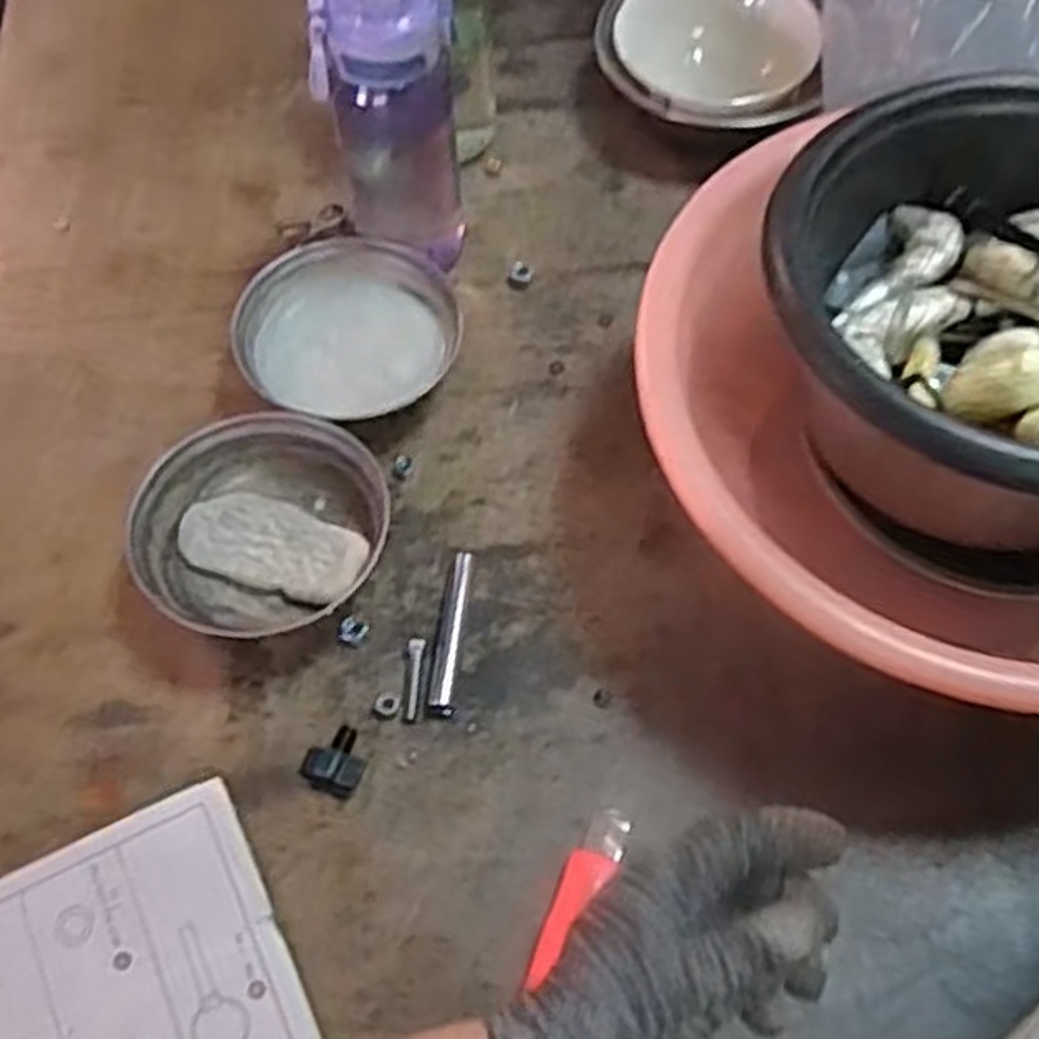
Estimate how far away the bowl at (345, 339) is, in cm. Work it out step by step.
Edge pixels: (230, 328), (462, 328)
Physical size ≈ 15.1 cm
Size in pixels = 462 − 230 = 232 px
Focal length ≈ 1090 px
Depth = focal length × physical size / size in pixels = 1090 × 15.1 / 232 = 70.9 cm
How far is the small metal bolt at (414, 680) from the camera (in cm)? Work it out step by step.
Edge pixels: (417, 637), (407, 724)
Physical size ≈ 4.9 cm
Size in pixels = √((417 − 407)² + (724 − 637)²) = 88 px
Depth = focal length × physical size / size in pixels = 1090 × 4.9 / 88 = 60.7 cm
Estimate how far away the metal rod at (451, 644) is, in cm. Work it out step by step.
Edge pixels: (460, 551), (437, 717)
Physical size ≈ 9.6 cm
Size in pixels = √((460 − 437)² + (717 − 551)²) = 168 px
Depth = focal length × physical size / size in pixels = 1090 × 9.6 / 168 = 62.3 cm
